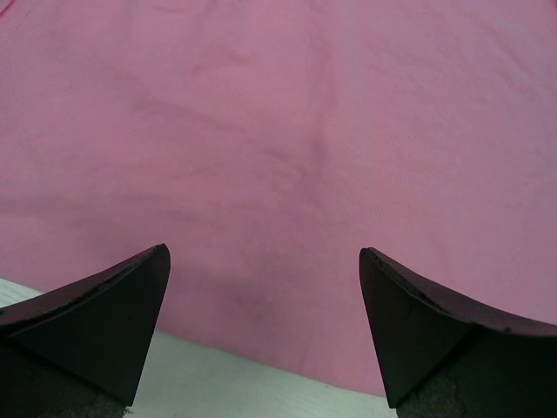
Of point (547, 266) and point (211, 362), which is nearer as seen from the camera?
point (211, 362)

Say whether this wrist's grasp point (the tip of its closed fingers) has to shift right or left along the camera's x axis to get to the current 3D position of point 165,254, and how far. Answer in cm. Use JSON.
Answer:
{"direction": "left", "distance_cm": 4.3}

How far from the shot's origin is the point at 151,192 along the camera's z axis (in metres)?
0.204

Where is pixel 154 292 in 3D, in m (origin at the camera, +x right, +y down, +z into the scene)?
(-0.047, 0.030, 0.131)

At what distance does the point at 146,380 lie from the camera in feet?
0.650

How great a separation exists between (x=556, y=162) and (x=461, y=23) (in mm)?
172

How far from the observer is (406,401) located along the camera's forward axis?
0.315ft

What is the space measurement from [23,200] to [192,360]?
0.131 m

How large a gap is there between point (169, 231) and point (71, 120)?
8.2 centimetres

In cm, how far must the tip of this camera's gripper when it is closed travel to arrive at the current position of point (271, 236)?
8.1

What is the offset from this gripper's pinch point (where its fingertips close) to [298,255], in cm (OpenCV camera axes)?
(2.0, 1.2, 8.7)

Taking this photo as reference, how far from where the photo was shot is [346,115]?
25.6 cm

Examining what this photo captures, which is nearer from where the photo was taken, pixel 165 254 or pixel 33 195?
pixel 165 254

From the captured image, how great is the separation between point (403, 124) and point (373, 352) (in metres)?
0.179

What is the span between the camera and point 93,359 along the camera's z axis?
0.089m

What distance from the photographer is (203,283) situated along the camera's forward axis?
212 mm

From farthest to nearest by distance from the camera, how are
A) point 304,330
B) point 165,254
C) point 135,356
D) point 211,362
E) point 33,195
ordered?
1. point 304,330
2. point 211,362
3. point 33,195
4. point 165,254
5. point 135,356

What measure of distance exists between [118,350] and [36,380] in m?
0.035

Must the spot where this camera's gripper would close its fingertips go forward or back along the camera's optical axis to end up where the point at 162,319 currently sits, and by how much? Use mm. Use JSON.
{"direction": "forward", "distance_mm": 53}

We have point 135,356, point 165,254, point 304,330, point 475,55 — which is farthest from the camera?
point 475,55

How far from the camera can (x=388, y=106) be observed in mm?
271

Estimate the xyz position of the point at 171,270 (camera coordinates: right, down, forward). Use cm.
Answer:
(-6.3, 3.5, 20.6)

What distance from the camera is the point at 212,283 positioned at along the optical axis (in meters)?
0.214

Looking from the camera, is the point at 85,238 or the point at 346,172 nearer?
the point at 85,238

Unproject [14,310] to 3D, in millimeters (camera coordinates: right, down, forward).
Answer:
(-60, 22, 78)

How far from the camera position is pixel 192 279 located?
0.690 feet

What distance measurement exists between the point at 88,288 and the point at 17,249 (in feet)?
0.394
